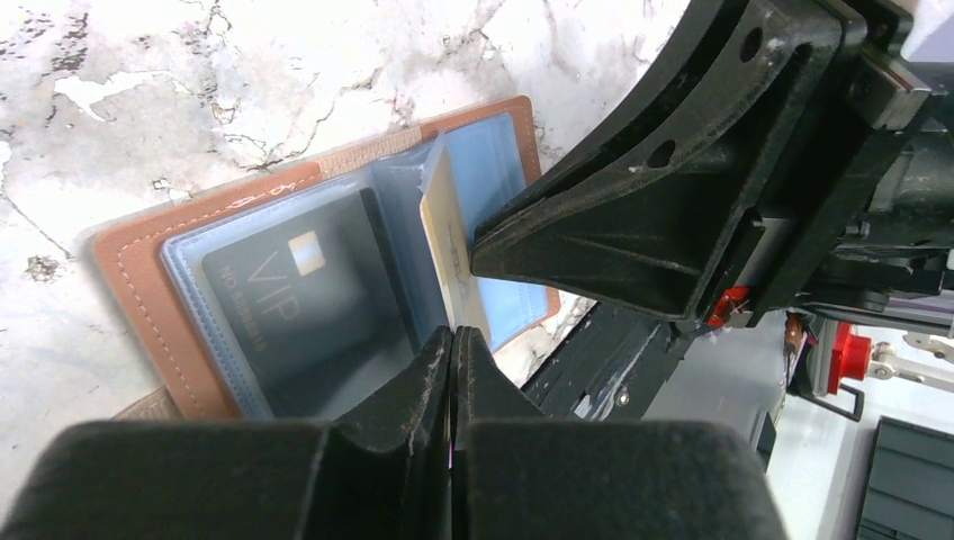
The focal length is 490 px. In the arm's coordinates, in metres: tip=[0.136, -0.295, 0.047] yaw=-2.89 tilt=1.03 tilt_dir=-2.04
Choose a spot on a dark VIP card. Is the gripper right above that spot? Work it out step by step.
Dark VIP card: at (303, 280)
Where the gripper would land: (401, 321)
Offset right in the image: about -0.035 m
Offset up in the image: about 0.019 m
Image right, in the arm's axes = (cos(yaw), sin(yaw)) = (cos(-2.89), sin(-2.89)) = (-0.969, -0.249)
Image up, in the arm's axes = (-sin(yaw), cos(yaw)) = (0.249, -0.969)
Move = offset right * image right + offset up * image up = -0.035 * (-0.969, -0.249) + 0.019 * (0.249, -0.969) = (0.039, -0.010) m
New position = tip + move = (0.136, -0.295) + (0.039, -0.010) = (0.175, -0.305) m
Distance to move = sqrt(0.039^2 + (-0.010)^2) = 0.040 m
Lined up (within 0.02 m)? 0.040 >= 0.02, so no
